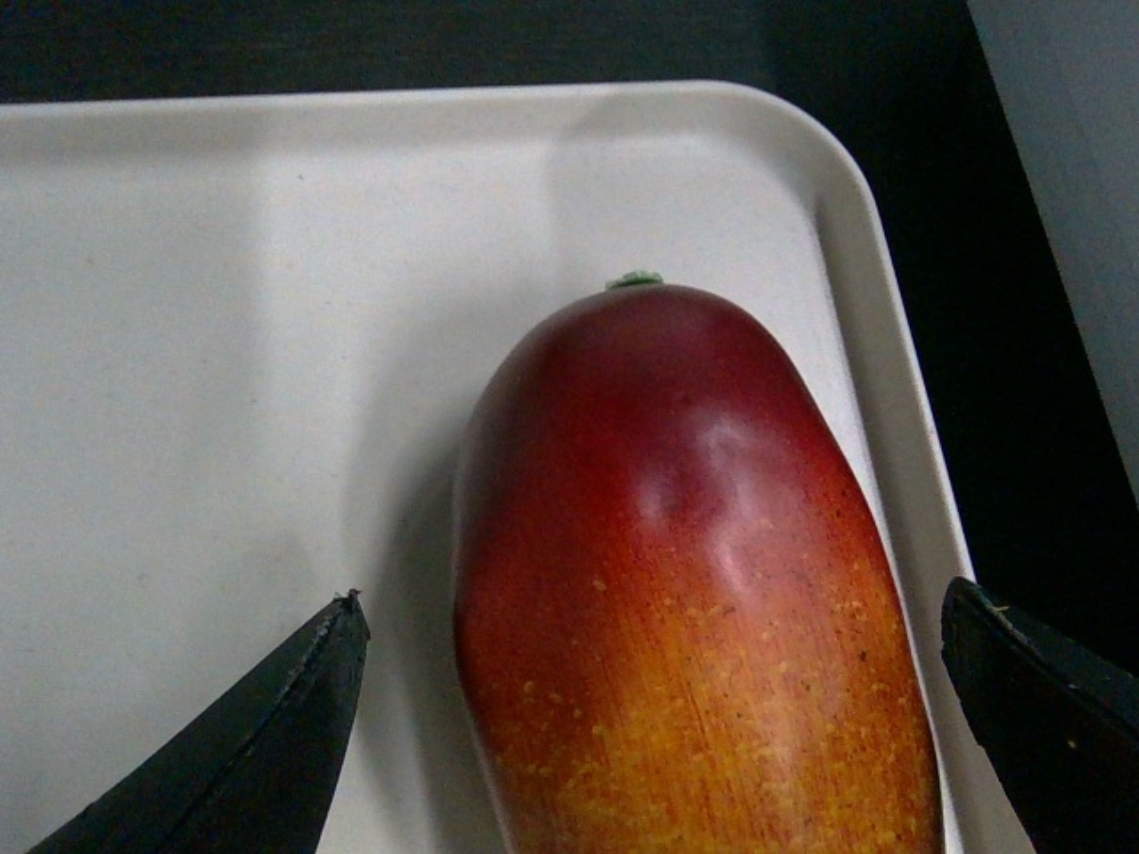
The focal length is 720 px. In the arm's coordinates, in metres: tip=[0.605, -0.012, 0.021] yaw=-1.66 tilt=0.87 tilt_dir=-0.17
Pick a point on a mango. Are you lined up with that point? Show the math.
Mango: at (694, 589)
Spot straight below the gripper: (647, 601)
Gap right in the picture ≈ 0.001 m
Gap up in the picture ≈ -0.002 m
Picture right, in the arm's axes = (cos(yaw), sin(yaw)) = (cos(-1.66), sin(-1.66)) = (-0.089, -0.996)
Picture up, in the arm's axes = (-sin(yaw), cos(yaw)) = (0.996, -0.089)
Move = gap right × picture right + gap up × picture up = 0.001 × (-0.089, -0.996) + (-0.002) × (0.996, -0.089) = (-0.002, -0.001) m
Target = tip + move = (0.605, -0.012) + (-0.002, -0.001) = (0.603, -0.013) m
Distance to move = √((-0.002)² + (-0.001)²) = 0.002 m
Lined up (within 0.02 m)? 0.002 < 0.02, so yes
